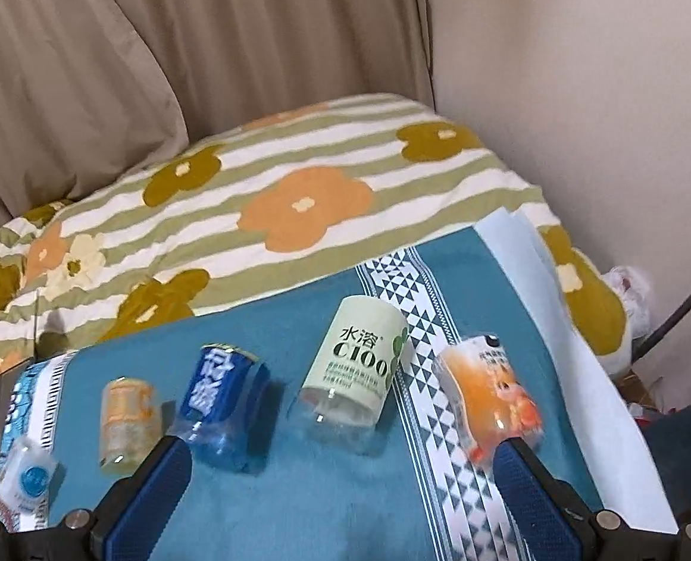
Input: Locate a yellow-orange cup with one point. (Use "can't see it" if it's out of view.)
Output: 127,426
Input: Where in the image do you see the pale green cup, and how far from the camera (in cm)? (Use "can't see it" if it's out of view.)
Output: 352,376, 23.7 cm
Input: How far is the spot at pixel 402,82 from the spot at pixel 201,85, in cm?
Output: 75.1 cm
Input: I wonder if the spot at pixel 591,433 is further away from the camera than the spot at pixel 434,102. Reply YES or NO.
Output: NO
Input: Give the pixel coordinates of a striped flower quilt. (Use "can't see it" if it's out of view.)
Output: 278,200
Input: Does the photo show an orange cup? Reply YES or NO.
Output: YES
